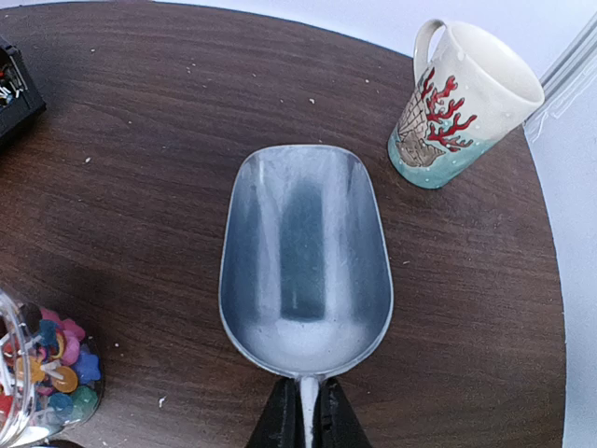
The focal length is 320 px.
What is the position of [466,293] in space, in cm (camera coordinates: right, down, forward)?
(14.6, 6.4, 25.3)

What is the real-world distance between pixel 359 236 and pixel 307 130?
194 mm

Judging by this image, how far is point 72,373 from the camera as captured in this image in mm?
130

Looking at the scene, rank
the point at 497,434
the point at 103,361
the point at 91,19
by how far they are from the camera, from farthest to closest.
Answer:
1. the point at 91,19
2. the point at 497,434
3. the point at 103,361

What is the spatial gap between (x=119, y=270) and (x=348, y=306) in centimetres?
17.4

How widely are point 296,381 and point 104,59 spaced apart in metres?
0.387

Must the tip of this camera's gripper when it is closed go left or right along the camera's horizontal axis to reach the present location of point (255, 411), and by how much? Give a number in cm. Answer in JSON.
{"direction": "left", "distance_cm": 3.3}

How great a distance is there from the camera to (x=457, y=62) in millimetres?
179

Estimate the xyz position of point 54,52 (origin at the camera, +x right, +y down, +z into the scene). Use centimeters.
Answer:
(-32.1, -21.8, 27.9)

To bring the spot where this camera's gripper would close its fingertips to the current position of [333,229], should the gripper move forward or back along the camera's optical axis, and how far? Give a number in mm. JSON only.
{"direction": "forward", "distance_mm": 40}

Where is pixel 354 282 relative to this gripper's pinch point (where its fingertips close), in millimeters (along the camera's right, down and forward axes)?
(18, -32, 24)

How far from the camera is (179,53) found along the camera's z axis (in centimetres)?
30.9

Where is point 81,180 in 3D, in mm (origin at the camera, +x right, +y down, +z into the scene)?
(-188, -35, 222)

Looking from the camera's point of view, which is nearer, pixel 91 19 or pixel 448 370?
pixel 448 370

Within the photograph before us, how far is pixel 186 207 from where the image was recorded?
9.19 inches

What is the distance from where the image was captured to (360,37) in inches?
15.85

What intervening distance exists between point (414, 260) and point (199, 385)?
193 millimetres

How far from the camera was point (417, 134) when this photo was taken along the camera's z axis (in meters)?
0.247

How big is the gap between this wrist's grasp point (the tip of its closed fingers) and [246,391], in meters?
0.118

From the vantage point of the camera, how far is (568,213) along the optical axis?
1.126 ft

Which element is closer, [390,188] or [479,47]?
[479,47]

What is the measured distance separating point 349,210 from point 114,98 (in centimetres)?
27.7

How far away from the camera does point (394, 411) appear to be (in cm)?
19.8

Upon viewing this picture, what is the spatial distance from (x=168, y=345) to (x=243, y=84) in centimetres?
25.4

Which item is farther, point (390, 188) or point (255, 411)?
point (390, 188)

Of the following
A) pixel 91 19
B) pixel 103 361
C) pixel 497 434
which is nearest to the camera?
pixel 103 361

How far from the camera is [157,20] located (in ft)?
1.095
